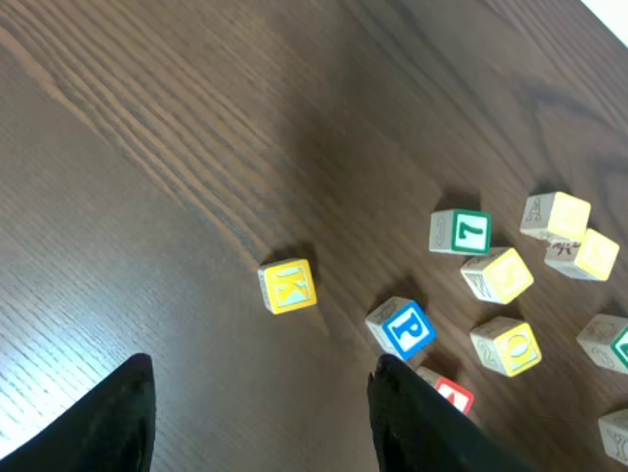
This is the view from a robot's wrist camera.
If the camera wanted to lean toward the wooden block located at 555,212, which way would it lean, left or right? right
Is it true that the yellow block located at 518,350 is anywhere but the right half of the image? no
